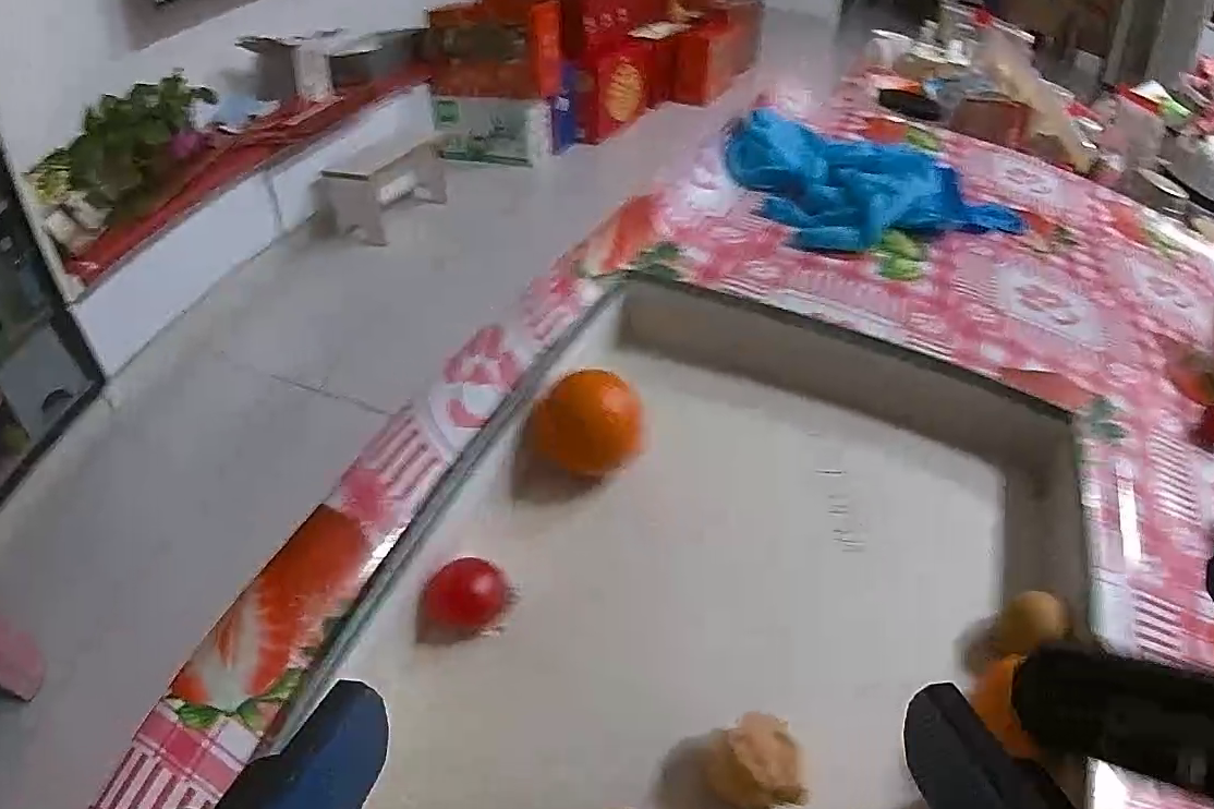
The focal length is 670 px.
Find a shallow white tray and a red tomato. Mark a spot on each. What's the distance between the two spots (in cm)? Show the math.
Shallow white tray: pixel (828, 508), depth ≈ 24.3 cm
Red tomato: pixel (471, 592), depth ≈ 19.7 cm
Difference across the image ≈ 12.3 cm
Depth difference = 24.3 − 19.7 = 4.6 cm
Distance = √(difference across the image² + depth difference²) = √(12.3² + 4.6²) = 13.1 cm
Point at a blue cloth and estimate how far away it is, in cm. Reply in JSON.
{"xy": [834, 193], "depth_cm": 39.1}
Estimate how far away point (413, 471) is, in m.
0.229
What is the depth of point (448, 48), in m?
1.484
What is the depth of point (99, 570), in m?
0.826
